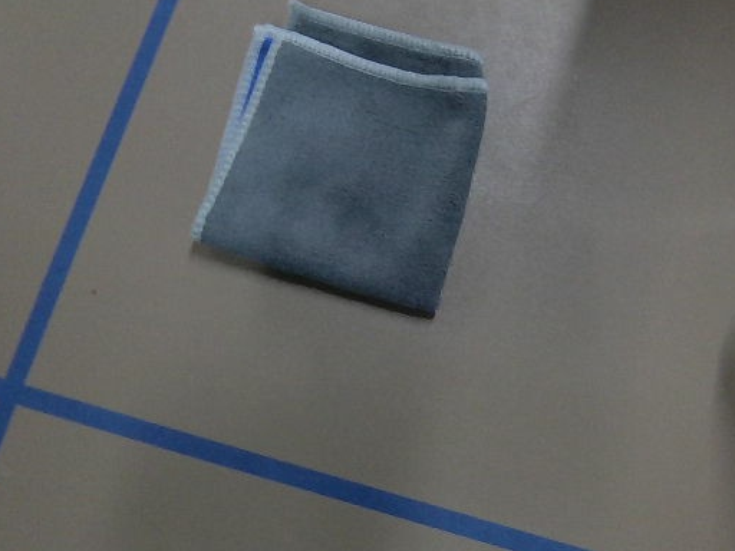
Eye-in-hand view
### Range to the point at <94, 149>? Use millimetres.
347 mm

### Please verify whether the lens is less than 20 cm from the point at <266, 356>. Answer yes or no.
no

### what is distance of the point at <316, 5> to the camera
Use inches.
14.1 in

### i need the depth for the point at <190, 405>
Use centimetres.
32.1 cm

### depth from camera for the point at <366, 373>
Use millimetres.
321 mm

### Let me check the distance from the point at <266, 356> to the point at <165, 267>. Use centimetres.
6.7 cm

